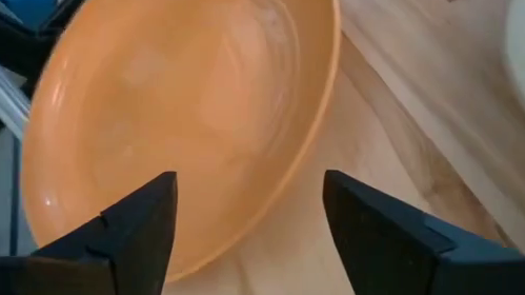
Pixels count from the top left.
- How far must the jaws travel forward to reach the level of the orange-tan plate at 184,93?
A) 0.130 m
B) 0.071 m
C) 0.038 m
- A
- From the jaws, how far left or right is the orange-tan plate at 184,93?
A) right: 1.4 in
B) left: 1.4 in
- B
